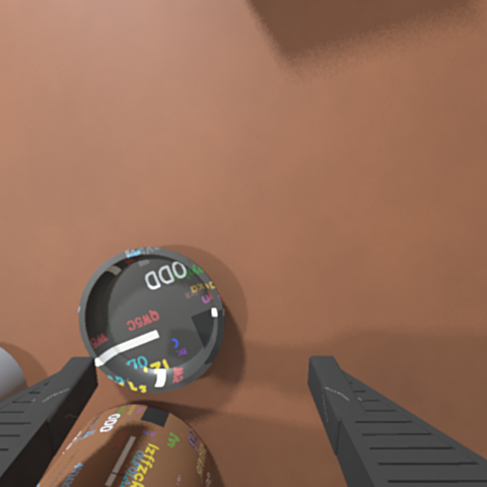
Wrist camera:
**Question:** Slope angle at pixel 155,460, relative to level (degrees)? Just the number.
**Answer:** 90

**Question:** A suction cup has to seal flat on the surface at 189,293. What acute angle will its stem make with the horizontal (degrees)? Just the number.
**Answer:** 90

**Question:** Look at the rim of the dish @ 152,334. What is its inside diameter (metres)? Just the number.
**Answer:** 0.062

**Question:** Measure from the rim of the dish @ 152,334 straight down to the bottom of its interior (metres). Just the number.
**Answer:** 0.009

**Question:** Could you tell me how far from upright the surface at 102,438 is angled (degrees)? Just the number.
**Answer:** 0

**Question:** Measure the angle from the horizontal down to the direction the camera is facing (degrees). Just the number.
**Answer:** 86

